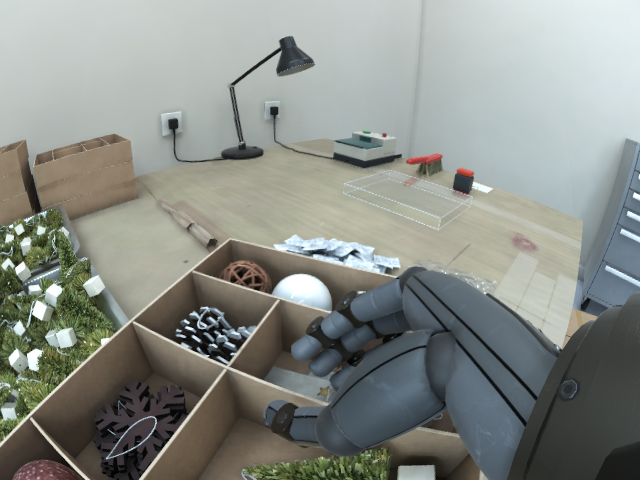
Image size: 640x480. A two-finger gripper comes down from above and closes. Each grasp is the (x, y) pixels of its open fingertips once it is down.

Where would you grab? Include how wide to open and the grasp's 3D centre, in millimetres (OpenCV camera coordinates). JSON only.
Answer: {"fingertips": [[187, 241], [212, 230]], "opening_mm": 64, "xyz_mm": [-241, -8, 620]}

